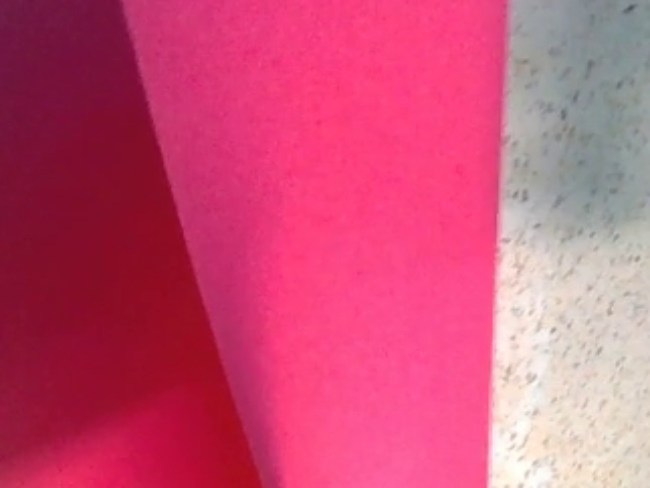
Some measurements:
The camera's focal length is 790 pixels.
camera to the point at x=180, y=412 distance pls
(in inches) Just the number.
4.7
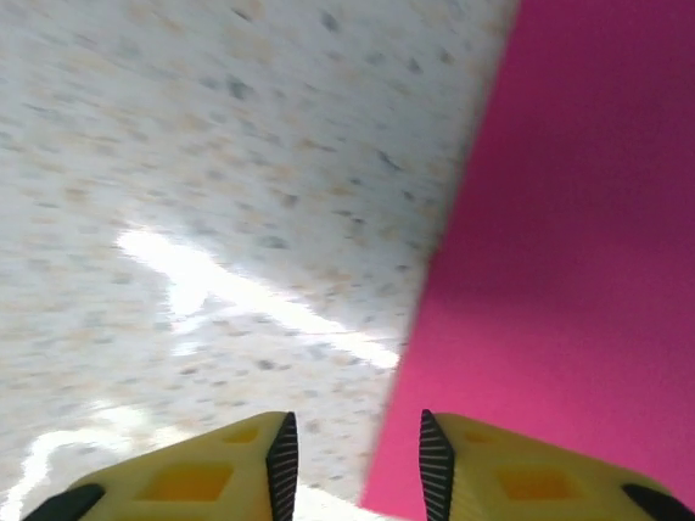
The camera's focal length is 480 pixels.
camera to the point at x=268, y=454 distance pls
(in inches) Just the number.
2.8
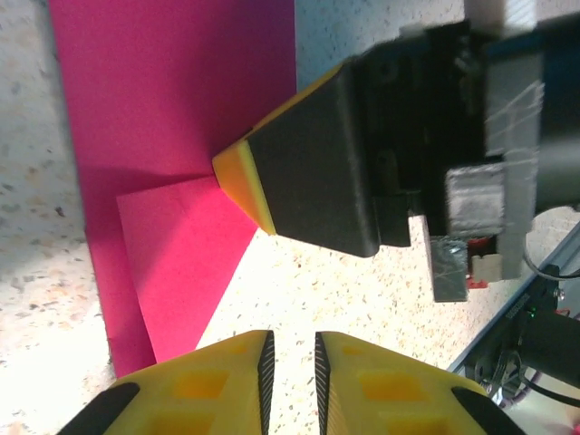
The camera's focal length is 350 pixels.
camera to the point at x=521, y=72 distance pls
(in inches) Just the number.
2.5
